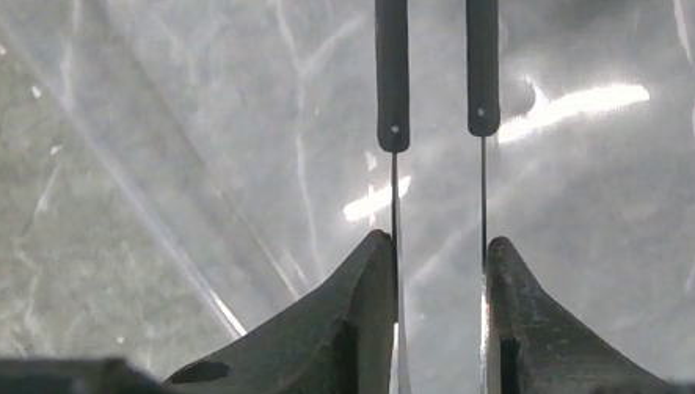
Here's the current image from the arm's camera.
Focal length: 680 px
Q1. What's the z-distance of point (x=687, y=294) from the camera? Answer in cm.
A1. 21.3 centimetres

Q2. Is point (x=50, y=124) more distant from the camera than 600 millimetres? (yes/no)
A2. no

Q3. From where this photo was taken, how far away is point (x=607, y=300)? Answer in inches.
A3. 8.8 inches

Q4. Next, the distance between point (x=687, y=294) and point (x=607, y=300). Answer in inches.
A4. 1.1 inches

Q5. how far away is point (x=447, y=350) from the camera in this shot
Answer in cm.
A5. 25.1 centimetres

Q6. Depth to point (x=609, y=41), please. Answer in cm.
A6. 17.9 centimetres

